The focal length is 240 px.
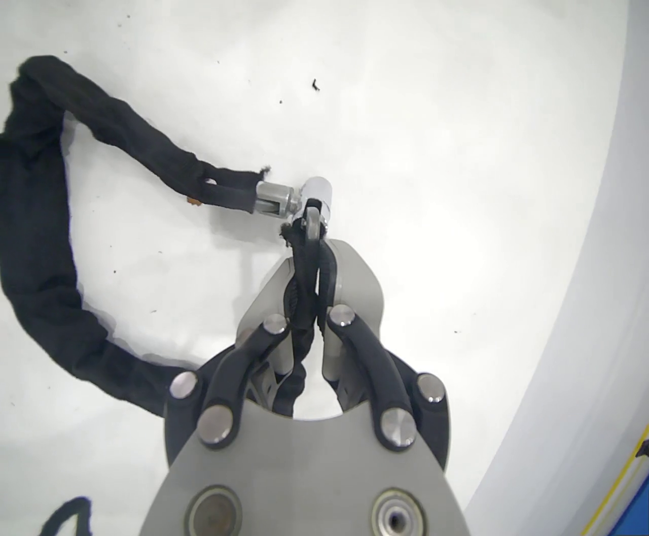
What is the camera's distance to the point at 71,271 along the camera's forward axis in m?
0.139

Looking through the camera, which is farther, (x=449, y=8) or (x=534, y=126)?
(x=534, y=126)

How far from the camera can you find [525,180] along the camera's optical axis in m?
0.171

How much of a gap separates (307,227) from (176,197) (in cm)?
8.9

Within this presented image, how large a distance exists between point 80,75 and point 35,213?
7.7cm

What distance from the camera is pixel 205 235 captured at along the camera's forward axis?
15.1 cm

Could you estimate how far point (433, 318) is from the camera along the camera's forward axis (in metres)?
0.183

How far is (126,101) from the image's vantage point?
0.432 feet

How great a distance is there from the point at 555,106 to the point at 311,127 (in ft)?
0.635

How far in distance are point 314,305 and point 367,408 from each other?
0.055 metres

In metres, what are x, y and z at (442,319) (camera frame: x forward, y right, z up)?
(0.184, 0.104, -0.045)

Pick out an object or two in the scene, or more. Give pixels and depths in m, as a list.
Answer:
- lock (275, 197): 0.119 m

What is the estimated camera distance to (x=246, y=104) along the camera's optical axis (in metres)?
0.140

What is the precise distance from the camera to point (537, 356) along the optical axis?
0.203m

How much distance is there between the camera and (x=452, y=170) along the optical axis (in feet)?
0.535

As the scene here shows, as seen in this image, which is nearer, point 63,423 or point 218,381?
point 218,381

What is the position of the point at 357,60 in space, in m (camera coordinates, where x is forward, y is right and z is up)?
(0.143, 0.030, 0.124)

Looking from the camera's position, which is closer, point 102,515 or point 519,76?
point 519,76
